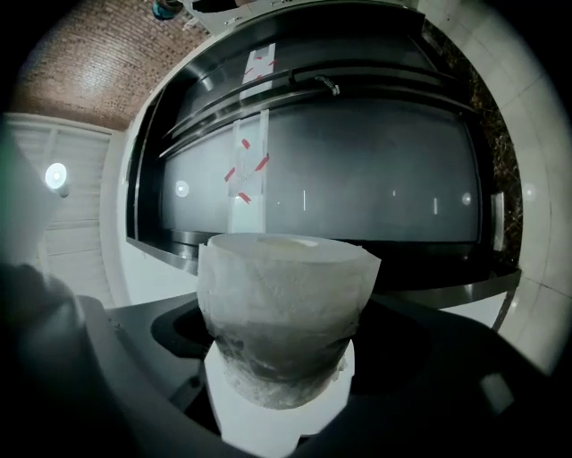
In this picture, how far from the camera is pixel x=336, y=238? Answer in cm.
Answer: It's roughly 56.6 cm from the lens.
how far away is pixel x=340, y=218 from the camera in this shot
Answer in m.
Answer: Its depth is about 0.553 m.
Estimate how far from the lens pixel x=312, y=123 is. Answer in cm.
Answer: Close to 55.6 cm.
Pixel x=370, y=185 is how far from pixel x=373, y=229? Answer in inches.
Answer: Roughly 7.3 in.
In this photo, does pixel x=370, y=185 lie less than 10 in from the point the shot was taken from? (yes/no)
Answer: no
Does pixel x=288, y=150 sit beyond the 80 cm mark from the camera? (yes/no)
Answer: no
